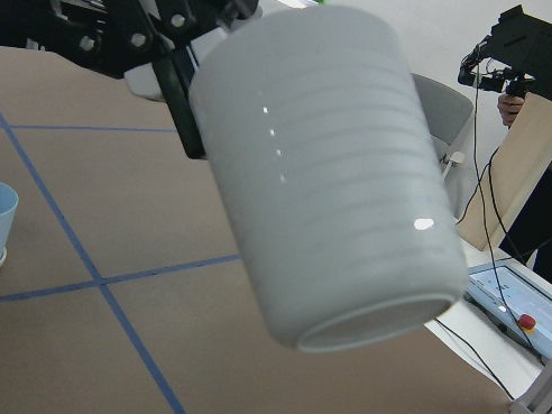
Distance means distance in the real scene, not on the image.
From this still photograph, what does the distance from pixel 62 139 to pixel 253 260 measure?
0.80 meters

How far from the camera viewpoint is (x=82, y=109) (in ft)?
3.31

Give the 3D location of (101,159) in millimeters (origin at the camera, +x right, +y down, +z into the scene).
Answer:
(-289, -78, 861)

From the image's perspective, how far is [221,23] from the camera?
204 millimetres

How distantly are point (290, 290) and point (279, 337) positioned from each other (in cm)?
1.9

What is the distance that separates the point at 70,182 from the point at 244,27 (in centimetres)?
67.2

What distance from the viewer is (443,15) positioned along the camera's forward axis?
2.71 meters

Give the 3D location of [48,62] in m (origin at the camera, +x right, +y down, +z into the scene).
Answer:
(-0.512, -0.326, 1.160)

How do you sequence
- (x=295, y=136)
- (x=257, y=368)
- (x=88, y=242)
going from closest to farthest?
(x=295, y=136) → (x=257, y=368) → (x=88, y=242)

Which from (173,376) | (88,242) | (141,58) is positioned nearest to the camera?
(141,58)

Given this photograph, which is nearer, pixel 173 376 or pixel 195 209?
pixel 173 376

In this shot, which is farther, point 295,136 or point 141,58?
point 141,58

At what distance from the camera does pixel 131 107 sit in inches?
43.06

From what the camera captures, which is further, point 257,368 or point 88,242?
point 88,242

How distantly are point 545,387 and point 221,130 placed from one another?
1.952ft

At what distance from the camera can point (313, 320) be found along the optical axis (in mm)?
157

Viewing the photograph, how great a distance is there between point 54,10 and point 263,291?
0.16 m

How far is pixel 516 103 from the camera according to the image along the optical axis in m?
1.30

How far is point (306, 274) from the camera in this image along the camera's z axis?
156mm

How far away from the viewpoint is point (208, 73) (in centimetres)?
17.9

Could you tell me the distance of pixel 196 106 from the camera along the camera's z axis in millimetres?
186

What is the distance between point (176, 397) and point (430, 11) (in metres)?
2.74

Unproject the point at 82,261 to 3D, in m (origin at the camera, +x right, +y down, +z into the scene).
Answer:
(-0.234, 0.066, 0.634)
